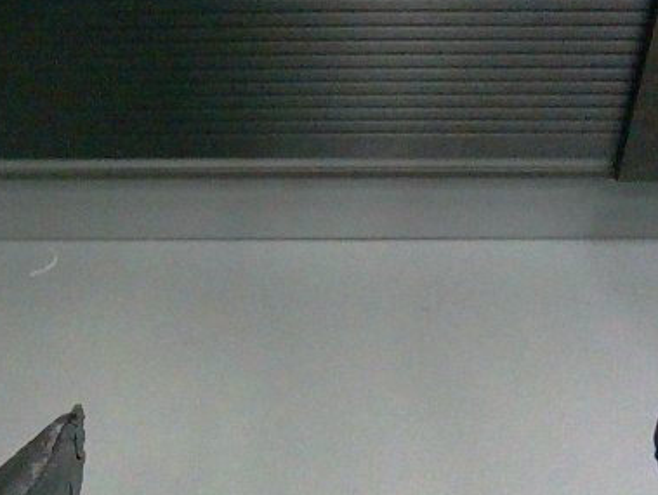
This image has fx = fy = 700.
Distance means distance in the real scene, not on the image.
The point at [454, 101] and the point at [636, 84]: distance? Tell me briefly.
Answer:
290 millimeters or so.
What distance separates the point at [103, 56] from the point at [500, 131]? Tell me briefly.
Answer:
I get 660 millimeters.
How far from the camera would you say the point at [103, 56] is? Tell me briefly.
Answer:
Looks like 1118 millimeters.
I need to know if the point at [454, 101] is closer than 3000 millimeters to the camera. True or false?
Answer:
true
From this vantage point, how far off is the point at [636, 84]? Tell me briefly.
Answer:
I'd estimate 1148 millimeters.
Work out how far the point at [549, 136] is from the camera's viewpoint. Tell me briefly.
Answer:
Looks like 1186 millimeters.
